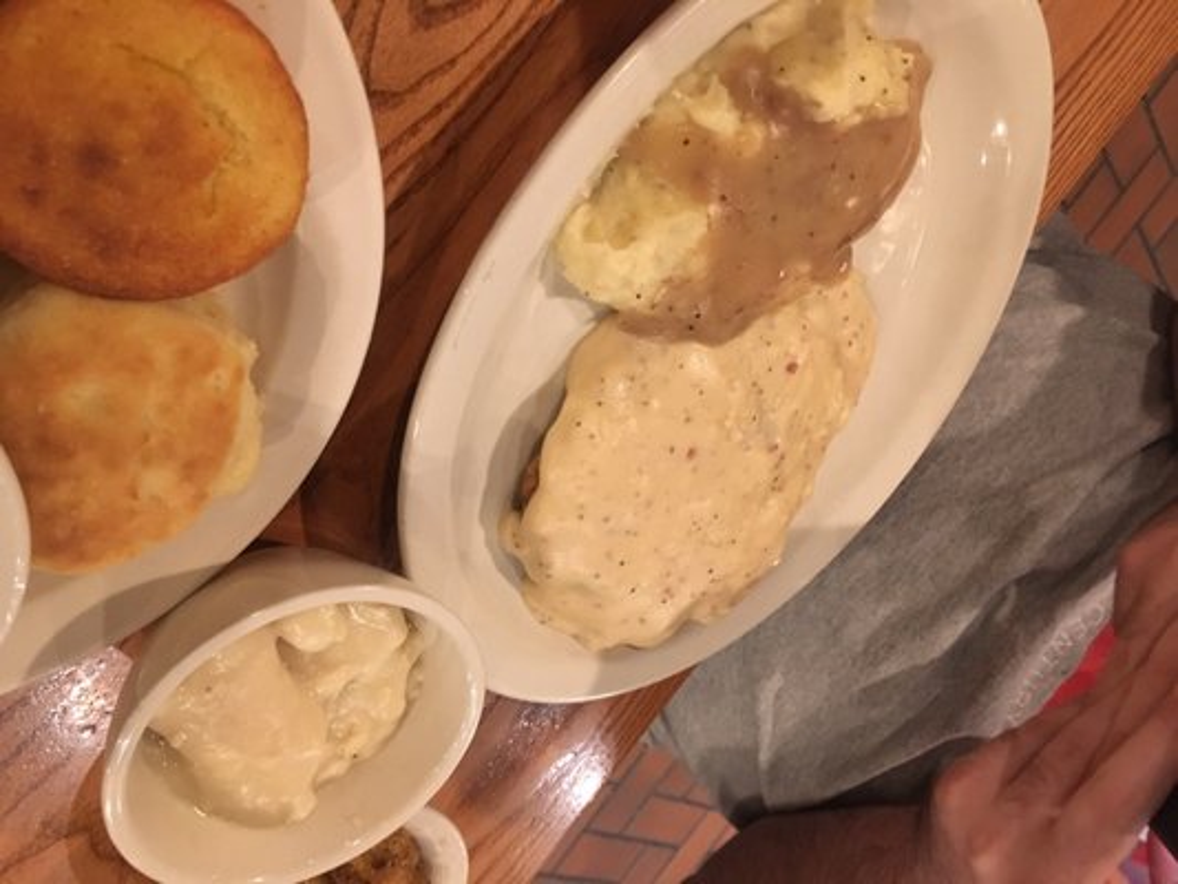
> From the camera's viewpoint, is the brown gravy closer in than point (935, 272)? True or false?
True
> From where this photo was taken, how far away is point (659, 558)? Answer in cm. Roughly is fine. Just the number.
66
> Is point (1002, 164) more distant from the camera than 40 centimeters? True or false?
True
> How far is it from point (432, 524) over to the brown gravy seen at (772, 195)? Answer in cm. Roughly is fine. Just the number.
15
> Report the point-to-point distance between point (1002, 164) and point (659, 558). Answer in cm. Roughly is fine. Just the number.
18
